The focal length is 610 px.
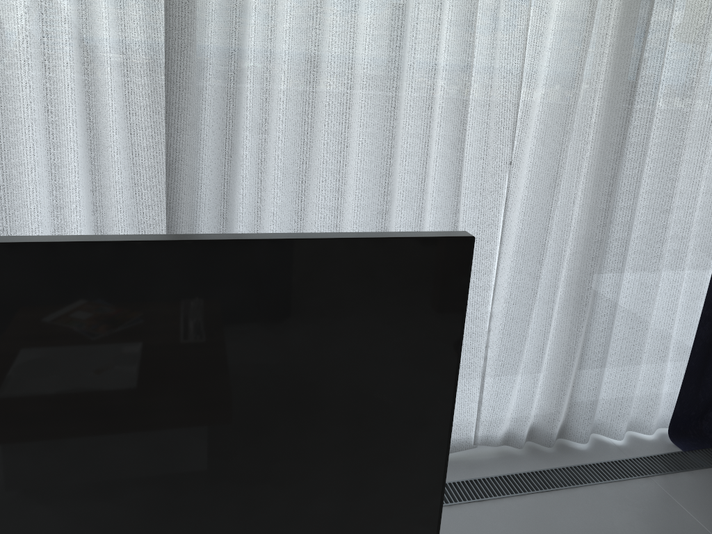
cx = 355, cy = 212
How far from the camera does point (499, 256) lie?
2.14 m

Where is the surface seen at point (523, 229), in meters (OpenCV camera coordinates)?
(0.59, 0.06, 2.18)

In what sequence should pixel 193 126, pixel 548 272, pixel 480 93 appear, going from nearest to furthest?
pixel 193 126
pixel 480 93
pixel 548 272

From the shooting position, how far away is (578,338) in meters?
2.30

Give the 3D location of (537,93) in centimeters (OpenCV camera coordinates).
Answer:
(61, -40, 205)

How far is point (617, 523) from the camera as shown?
6.72 feet

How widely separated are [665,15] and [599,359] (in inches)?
50.1

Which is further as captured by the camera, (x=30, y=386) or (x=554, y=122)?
(x=554, y=122)

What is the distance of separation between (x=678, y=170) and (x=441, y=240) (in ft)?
6.47

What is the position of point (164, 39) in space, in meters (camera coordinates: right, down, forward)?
(-0.53, -0.48, 1.70)

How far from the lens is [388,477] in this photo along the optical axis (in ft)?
2.02

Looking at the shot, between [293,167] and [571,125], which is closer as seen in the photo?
[293,167]

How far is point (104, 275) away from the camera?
491 mm

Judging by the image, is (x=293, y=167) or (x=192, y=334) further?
(x=293, y=167)

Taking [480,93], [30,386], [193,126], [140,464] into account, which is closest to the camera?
[30,386]

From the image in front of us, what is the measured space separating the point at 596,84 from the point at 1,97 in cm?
180

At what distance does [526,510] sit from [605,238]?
0.99 metres

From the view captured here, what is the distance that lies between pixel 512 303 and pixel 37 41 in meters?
1.72

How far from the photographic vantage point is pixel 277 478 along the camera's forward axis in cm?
58

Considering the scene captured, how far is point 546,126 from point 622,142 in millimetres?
278

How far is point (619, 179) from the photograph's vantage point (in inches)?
87.7

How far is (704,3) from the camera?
81.6 inches

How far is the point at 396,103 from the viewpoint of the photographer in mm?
1860
